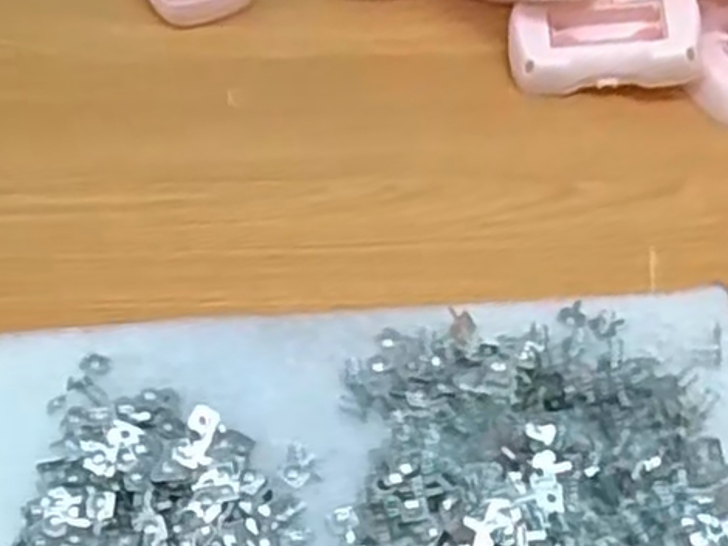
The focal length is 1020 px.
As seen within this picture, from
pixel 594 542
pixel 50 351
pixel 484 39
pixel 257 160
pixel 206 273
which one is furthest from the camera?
pixel 484 39

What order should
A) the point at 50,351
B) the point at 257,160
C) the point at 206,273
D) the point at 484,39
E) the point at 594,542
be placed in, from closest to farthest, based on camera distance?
the point at 594,542, the point at 50,351, the point at 206,273, the point at 257,160, the point at 484,39

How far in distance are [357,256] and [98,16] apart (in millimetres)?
211

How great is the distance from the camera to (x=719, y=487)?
0.344m

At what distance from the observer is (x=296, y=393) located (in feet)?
1.203

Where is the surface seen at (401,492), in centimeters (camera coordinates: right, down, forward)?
(1.2, 7.1, 32.9)

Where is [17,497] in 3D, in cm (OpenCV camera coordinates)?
(-11.3, 7.3, 32.7)

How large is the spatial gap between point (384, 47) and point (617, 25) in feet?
0.374

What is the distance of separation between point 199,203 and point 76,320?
0.083 meters

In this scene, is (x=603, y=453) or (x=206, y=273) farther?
(x=206, y=273)

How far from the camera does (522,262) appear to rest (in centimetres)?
43.5

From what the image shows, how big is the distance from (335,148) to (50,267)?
139 mm

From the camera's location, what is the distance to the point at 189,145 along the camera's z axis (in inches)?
18.74

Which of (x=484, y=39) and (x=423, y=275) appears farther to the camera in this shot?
(x=484, y=39)

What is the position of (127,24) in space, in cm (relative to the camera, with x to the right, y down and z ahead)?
(-12.1, -12.6, 53.0)

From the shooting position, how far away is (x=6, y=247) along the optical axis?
419 millimetres

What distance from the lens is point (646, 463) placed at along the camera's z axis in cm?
34.4

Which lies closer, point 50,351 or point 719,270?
point 50,351

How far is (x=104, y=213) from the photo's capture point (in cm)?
44.0

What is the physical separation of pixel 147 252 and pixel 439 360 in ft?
0.439

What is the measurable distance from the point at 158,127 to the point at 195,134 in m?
0.019

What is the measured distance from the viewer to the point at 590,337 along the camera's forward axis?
0.391 meters

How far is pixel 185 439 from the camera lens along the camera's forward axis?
0.342 metres
